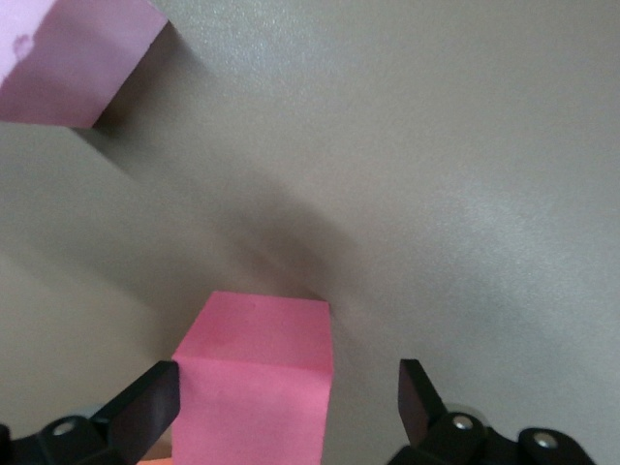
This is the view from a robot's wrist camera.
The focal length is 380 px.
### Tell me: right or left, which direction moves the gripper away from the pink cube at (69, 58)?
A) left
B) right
B) right

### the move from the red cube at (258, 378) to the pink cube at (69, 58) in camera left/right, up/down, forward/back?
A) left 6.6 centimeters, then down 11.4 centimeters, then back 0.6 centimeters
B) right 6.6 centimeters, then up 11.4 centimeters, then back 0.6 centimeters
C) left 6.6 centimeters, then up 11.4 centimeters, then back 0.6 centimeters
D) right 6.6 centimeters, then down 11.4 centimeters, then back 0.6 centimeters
C) left 6.6 centimeters, then up 11.4 centimeters, then back 0.6 centimeters

